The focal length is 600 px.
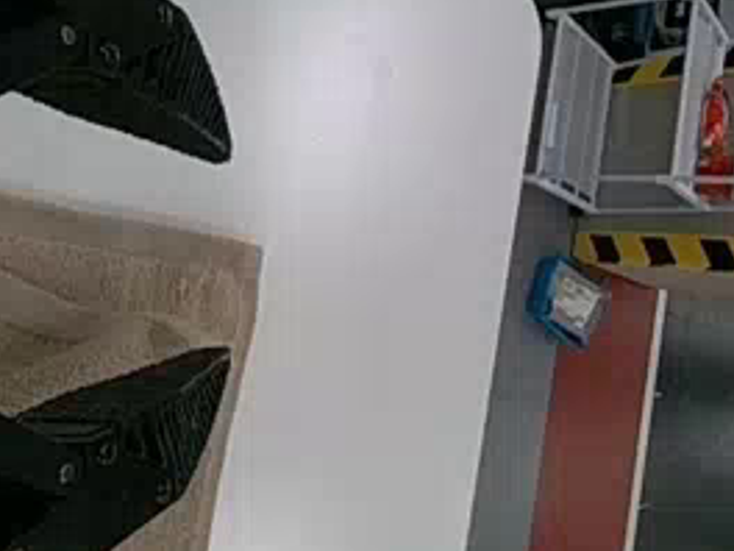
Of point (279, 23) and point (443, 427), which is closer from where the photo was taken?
point (279, 23)

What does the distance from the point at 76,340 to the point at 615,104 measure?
6.912 ft

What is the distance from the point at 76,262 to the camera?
251 millimetres

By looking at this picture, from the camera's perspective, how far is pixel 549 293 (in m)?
1.870

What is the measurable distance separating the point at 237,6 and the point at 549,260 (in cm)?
174.1

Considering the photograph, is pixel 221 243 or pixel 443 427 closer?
pixel 221 243

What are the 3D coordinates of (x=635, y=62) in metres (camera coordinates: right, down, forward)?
(0.933, -0.743, 1.969)

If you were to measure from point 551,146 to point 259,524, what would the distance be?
172.1cm

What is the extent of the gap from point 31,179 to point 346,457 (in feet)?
0.712

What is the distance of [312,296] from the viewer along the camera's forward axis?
338 mm

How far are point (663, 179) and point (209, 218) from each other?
1464mm

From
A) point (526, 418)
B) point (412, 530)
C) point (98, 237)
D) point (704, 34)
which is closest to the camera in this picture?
point (98, 237)

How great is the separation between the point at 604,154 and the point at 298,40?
1.916m

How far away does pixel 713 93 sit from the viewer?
1536 mm

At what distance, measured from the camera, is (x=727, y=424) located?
3.568 meters

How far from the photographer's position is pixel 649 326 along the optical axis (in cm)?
265.3

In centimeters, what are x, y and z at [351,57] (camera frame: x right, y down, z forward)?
(-0.8, -12.5, 34.4)

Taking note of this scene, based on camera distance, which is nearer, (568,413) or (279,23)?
(279,23)

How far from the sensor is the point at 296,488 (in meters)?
0.340

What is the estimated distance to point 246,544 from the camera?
322 millimetres

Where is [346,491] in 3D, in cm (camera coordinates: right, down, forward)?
(-1.1, 12.7, 36.3)

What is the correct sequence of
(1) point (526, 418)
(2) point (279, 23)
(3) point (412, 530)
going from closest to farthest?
(2) point (279, 23) < (3) point (412, 530) < (1) point (526, 418)

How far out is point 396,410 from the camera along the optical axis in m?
0.384
